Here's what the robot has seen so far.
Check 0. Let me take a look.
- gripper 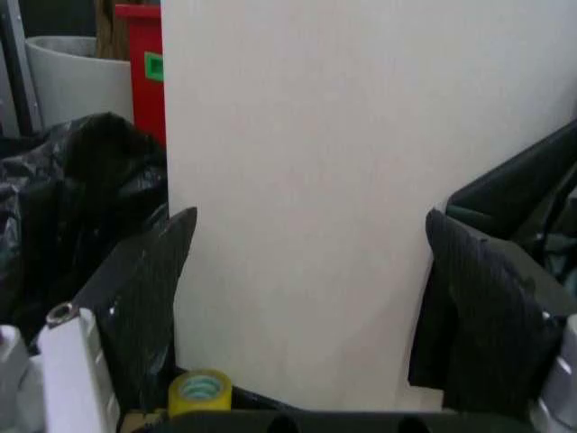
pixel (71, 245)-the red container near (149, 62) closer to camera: pixel (71, 245)
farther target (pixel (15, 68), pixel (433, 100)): pixel (15, 68)
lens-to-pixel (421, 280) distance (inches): 18.8
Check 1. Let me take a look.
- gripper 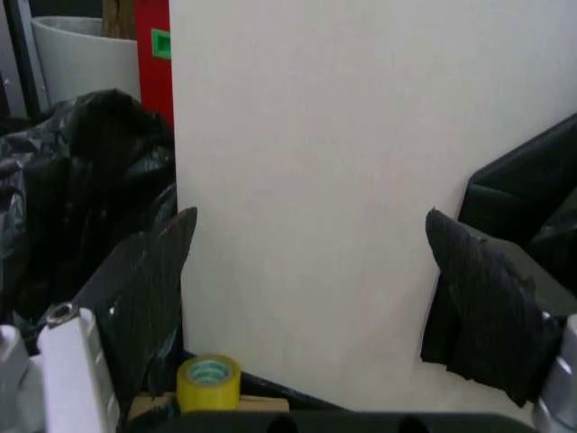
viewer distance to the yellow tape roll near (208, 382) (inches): 21.8
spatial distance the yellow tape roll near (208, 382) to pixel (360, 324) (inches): 11.6
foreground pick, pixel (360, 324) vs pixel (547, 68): pixel (547, 68)
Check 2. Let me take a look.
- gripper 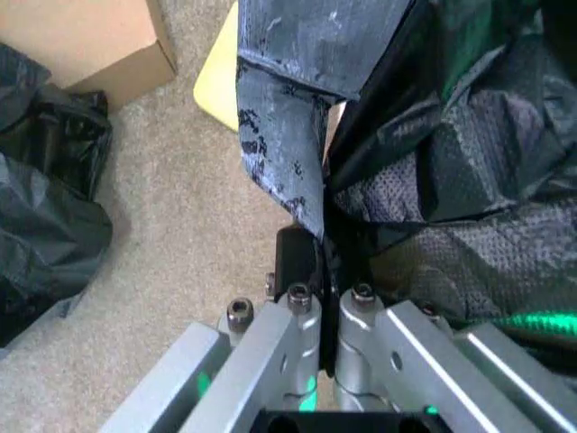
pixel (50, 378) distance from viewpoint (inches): 12.5
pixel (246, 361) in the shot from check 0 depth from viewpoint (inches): 24.1
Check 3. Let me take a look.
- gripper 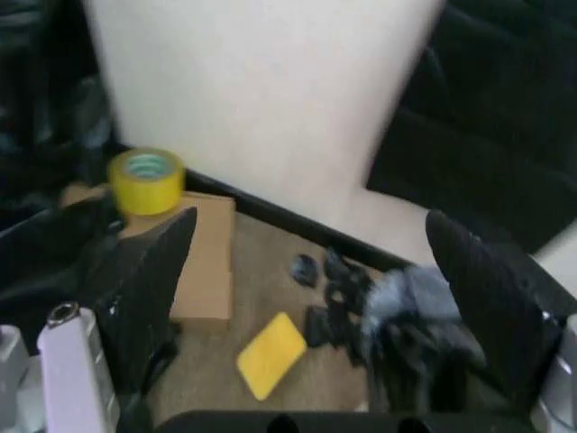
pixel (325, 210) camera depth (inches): 23.3
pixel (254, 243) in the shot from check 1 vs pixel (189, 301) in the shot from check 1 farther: pixel (189, 301) in the shot from check 1
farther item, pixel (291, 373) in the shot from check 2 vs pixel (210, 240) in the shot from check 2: pixel (210, 240) in the shot from check 2
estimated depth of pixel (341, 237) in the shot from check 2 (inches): 4.8
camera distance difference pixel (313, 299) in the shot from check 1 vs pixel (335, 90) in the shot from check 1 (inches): 4.6
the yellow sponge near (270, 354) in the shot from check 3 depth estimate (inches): 20.5
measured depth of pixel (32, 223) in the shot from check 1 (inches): 14.1
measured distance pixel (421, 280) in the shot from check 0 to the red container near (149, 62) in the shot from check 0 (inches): 24.3
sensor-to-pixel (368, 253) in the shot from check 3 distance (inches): 25.2
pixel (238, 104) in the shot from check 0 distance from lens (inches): 18.0
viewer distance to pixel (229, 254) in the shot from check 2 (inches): 13.3
